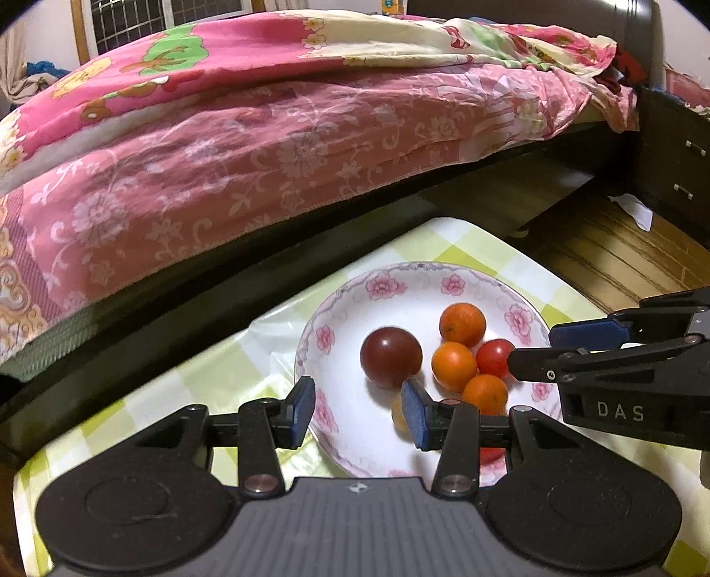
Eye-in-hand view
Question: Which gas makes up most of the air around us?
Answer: Nitrogen

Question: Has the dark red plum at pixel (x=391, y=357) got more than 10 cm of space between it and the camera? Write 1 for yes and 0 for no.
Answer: 1

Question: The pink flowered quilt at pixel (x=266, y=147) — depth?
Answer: About 22 cm

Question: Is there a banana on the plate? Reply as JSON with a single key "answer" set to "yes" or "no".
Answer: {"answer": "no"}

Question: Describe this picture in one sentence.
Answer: A black gripper is held over a flower-patterned plate of small round fruits on a checked cloth, beside a bed with pink covers.

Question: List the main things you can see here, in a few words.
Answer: Bed, pink covers, plate, round fruits, checked cloth, black gripper

